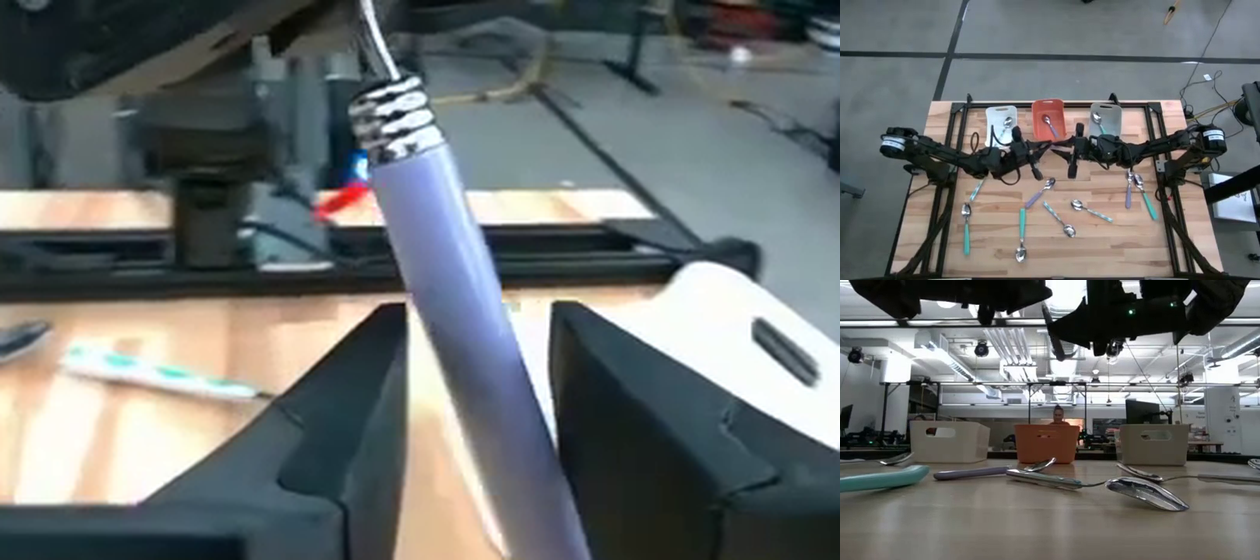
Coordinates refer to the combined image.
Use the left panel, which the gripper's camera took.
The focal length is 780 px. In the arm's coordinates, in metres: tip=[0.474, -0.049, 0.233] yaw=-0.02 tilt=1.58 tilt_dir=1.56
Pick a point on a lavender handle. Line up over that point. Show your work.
Lavender handle: pixel (466, 335)
Where the gripper would land: (499, 344)
Error right in the picture: about -0.006 m
Error up in the picture: about -0.006 m
Picture right, in the arm's axes = (cos(yaw), sin(yaw)) = (cos(-0.02), sin(-0.02)) = (1.000, -0.020)
Picture up, in the arm's axes = (-sin(yaw), cos(yaw)) = (0.020, 1.000)
Move = error right * picture right + error up * picture up = -0.006 * (1.000, -0.020) + (-0.006) * (0.020, 1.000) = (-0.006, -0.006) m
Target = tip + move = (0.474, -0.049) + (-0.006, -0.006) = (0.468, -0.055) m
Length of the move = sqrt((-0.006)^2 + (-0.006)^2) = 0.008 m
Lined up to begin with (within 0.02 m)? 0.008 < 0.02, so yes
